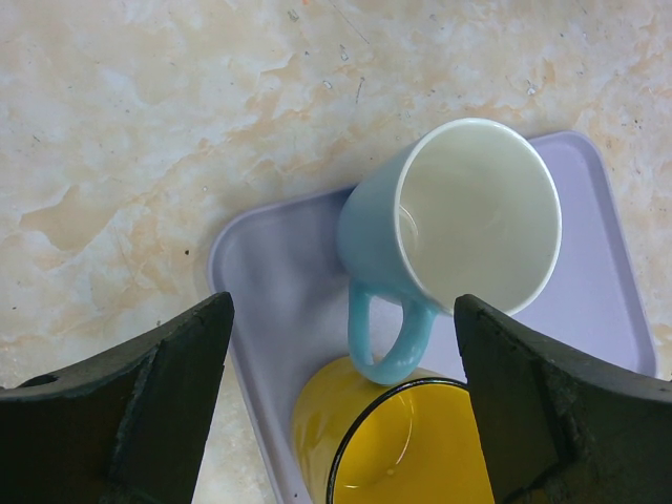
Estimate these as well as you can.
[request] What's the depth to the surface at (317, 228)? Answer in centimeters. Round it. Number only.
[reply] 25
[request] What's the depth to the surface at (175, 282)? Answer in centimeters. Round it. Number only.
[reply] 22
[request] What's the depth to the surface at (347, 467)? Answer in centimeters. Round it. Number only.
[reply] 23
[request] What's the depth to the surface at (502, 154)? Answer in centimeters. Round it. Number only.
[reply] 18
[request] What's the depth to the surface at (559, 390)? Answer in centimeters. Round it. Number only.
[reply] 8
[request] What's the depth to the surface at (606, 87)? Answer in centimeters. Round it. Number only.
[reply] 34
